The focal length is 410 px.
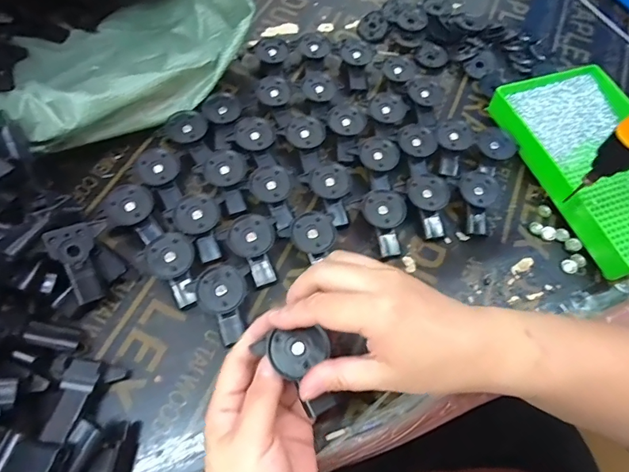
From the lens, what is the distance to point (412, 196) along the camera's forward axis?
42.7 centimetres

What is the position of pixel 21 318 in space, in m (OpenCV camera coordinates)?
(-0.233, 0.066, 0.329)

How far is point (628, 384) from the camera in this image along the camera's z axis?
0.277 m

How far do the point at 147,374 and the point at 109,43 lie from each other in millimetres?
414

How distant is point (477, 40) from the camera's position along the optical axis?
0.546 m

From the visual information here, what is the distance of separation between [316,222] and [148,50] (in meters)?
0.315

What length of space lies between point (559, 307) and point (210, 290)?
335 mm

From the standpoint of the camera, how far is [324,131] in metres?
0.450

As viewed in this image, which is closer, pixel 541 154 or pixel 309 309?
pixel 309 309

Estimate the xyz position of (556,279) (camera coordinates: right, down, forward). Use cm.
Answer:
(24.5, 4.4, 41.9)

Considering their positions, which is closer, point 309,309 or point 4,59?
point 309,309

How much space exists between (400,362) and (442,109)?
0.363m

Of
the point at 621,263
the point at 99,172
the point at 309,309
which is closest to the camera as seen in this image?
the point at 309,309

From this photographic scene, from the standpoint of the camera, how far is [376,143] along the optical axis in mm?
446

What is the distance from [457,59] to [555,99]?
13.3 centimetres

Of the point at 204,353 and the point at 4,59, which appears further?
the point at 4,59

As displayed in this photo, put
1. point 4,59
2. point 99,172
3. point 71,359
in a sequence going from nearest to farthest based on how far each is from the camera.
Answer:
point 71,359 < point 99,172 < point 4,59

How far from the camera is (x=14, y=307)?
1.075ft

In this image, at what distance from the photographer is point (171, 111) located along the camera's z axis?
0.448 meters

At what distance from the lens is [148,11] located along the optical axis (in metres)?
0.550

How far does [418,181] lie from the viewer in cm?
43.3

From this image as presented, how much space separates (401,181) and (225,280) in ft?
0.732

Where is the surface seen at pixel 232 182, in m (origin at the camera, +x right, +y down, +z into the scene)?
(-0.083, -0.054, 0.421)
